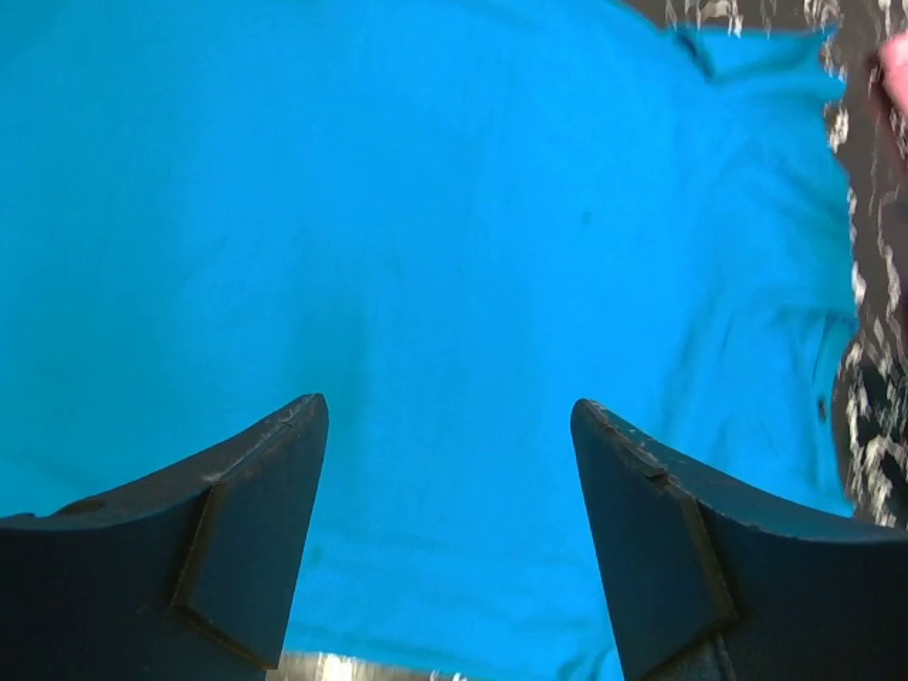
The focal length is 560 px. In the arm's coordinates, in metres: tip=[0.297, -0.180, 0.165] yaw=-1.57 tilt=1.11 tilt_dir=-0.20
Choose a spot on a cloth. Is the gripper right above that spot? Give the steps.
Cloth: at (458, 219)
Spot straight below the gripper: (343, 436)
Error right in the picture: about 0.062 m
Error up in the picture: about 0.132 m
Picture right, in the arm's axes = (cos(yaw), sin(yaw)) = (cos(-1.57), sin(-1.57)) = (0.001, -1.000)
Picture up, in the arm's axes = (-sin(yaw), cos(yaw)) = (1.000, 0.001)
Move = error right * picture right + error up * picture up = 0.062 * (0.001, -1.000) + 0.132 * (1.000, 0.001) = (0.132, -0.062) m
New position = tip + move = (0.297, -0.180) + (0.132, -0.062) = (0.429, -0.242) m
Distance to move = sqrt(0.132^2 + (-0.062)^2) = 0.146 m
Lined up (within 0.02 m)? 0.146 >= 0.02, so no
